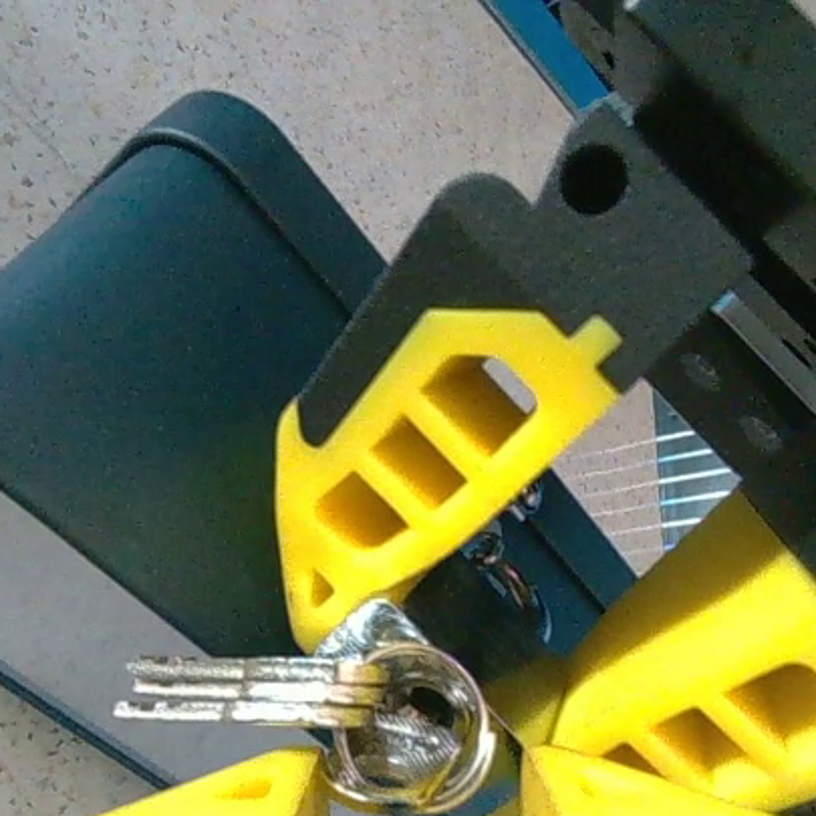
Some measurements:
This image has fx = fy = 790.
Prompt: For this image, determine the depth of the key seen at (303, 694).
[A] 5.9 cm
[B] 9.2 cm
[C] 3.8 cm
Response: B

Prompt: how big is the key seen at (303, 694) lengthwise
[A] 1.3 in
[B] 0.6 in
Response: A

